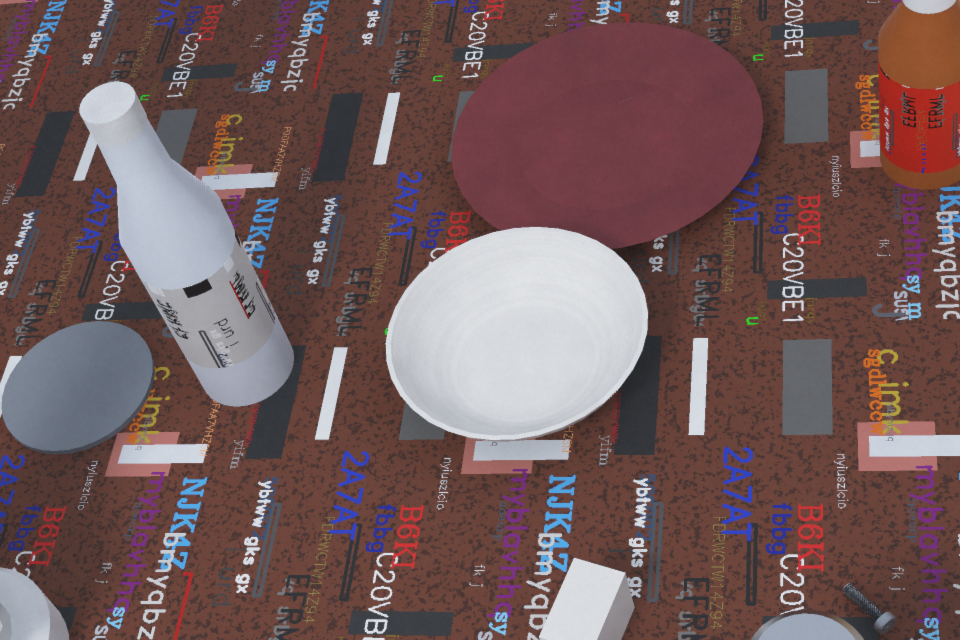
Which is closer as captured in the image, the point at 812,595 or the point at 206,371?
the point at 812,595

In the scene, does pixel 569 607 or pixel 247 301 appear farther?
pixel 247 301

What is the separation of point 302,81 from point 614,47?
22.7cm

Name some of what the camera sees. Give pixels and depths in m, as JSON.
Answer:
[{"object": "coaster", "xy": [78, 387], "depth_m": 1.019}, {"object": "plate", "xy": [608, 133], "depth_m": 1.062}]

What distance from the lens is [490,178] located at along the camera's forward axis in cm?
104.8

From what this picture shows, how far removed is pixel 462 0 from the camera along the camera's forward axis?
117.9cm

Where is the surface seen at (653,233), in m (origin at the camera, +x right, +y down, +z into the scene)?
(0.106, -0.053, 0.986)

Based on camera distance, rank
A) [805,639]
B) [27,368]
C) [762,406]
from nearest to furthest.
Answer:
1. [805,639]
2. [762,406]
3. [27,368]

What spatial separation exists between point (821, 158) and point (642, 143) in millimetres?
115

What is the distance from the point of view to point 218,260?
90.0 centimetres

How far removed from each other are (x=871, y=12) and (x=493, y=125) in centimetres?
26.5

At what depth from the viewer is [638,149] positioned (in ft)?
3.437

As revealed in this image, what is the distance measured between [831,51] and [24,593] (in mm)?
611

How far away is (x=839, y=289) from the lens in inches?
37.47

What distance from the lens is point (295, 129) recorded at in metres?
1.131

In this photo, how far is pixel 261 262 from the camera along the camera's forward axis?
1.059 meters

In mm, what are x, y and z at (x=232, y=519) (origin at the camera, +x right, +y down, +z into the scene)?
(-143, 115, 939)

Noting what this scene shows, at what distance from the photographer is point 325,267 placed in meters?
1.045
